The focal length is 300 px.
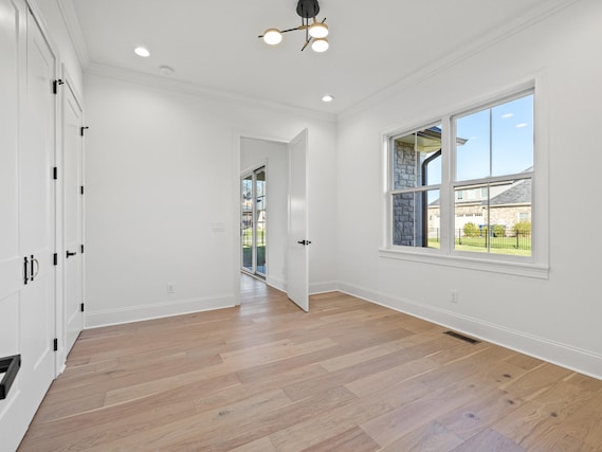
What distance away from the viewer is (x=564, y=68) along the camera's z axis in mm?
2392

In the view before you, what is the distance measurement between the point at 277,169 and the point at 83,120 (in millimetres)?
2817

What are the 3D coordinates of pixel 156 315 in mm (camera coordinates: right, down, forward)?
(-1717, 1067, 3623)

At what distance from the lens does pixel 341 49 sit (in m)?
3.08

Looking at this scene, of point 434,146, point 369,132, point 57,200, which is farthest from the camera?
point 369,132

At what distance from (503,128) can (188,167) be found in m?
3.47

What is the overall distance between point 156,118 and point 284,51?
172 cm

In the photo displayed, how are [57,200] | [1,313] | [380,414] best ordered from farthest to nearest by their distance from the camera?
[57,200] → [380,414] → [1,313]

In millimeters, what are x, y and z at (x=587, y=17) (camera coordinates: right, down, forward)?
(2145, -1558, 2265)

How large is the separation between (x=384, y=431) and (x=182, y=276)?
2896 millimetres

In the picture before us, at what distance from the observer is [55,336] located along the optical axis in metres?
2.20

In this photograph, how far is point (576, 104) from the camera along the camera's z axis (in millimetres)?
2335

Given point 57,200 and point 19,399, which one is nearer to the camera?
point 19,399

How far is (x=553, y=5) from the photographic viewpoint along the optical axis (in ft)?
7.86

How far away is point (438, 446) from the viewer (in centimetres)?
159

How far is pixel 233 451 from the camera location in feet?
5.10

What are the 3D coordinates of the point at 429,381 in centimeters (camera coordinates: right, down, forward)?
(93, 112, 220)

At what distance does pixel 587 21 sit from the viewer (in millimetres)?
2267

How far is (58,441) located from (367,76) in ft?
13.6

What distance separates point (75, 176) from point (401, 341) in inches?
137

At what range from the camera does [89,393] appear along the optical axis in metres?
2.07

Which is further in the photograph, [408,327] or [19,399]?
[408,327]

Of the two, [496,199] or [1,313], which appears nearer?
[1,313]
